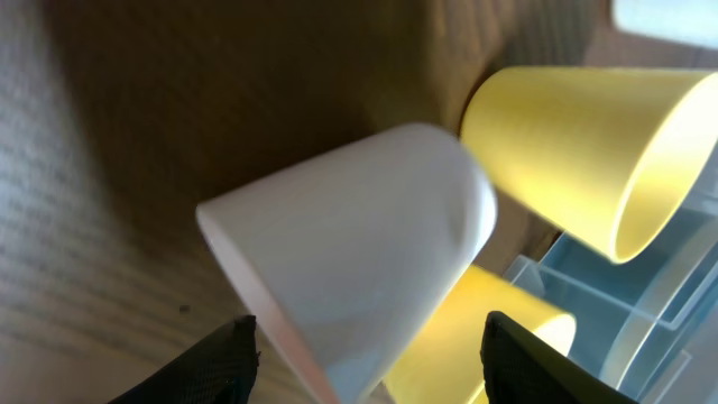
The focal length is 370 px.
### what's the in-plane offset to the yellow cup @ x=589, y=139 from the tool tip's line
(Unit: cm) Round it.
right 8, up 4

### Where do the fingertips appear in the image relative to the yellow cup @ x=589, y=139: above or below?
below

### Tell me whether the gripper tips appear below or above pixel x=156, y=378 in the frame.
above

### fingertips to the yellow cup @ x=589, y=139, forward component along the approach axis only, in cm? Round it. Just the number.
5

